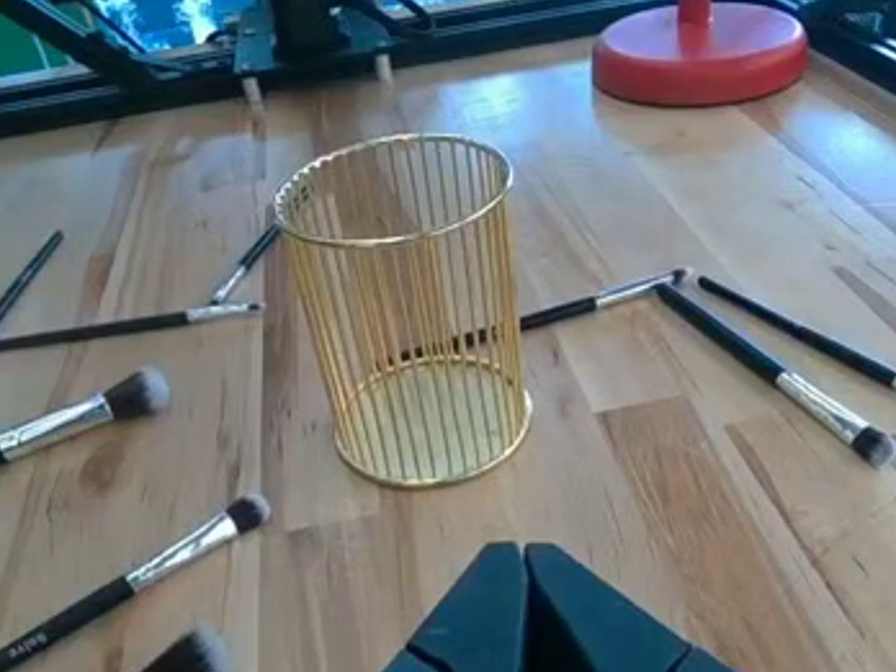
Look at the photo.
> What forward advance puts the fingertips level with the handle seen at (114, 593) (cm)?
15.0 centimeters
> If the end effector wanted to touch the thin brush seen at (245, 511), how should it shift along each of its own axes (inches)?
3.4 inches to the left; 3.1 inches down; 7.1 inches forward
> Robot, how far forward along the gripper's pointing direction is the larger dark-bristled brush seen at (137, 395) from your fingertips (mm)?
251 millimeters
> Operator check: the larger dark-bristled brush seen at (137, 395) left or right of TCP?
left
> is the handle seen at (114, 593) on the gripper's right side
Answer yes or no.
no
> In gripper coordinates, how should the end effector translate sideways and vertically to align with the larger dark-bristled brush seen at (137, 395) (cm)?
14.7 centimeters to the left; 5.6 centimeters down
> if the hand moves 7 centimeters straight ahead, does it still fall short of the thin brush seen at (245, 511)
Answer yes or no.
yes
